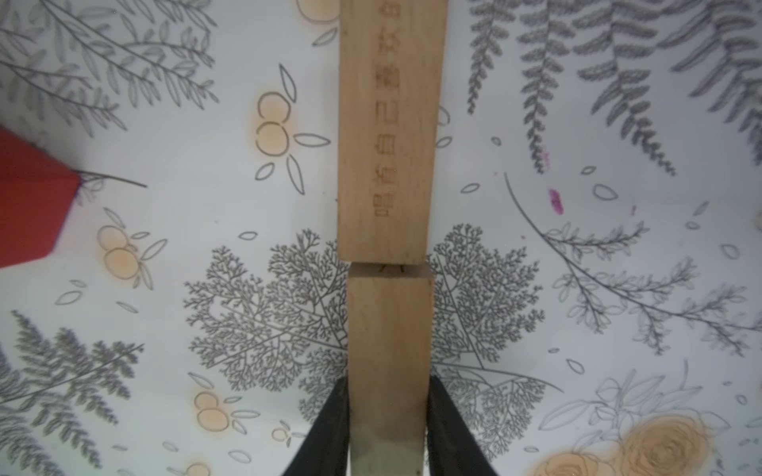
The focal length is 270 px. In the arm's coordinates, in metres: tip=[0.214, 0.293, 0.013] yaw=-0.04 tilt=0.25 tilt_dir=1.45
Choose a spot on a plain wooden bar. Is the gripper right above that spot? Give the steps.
Plain wooden bar: pixel (390, 294)
Spot straight below the gripper: (386, 391)
Offset right in the picture ≈ 0.000 m
Offset up in the picture ≈ 0.039 m
Picture right, in the arm's axes = (cos(yaw), sin(yaw)) = (cos(-0.04), sin(-0.04)) = (0.999, -0.040)
Picture up, in the arm's axes = (-sin(yaw), cos(yaw)) = (0.040, 0.999)
Move = offset right · picture right + offset up · picture up = 0.000 · (0.999, -0.040) + 0.039 · (0.040, 0.999) = (0.002, 0.039) m
Goal = tip + move = (0.214, 0.293) + (0.002, 0.039) = (0.216, 0.332) m
Distance to move = √(0.002² + 0.039²) = 0.039 m
Lined up (within 0.02 m)? 0.039 ≥ 0.02, so no
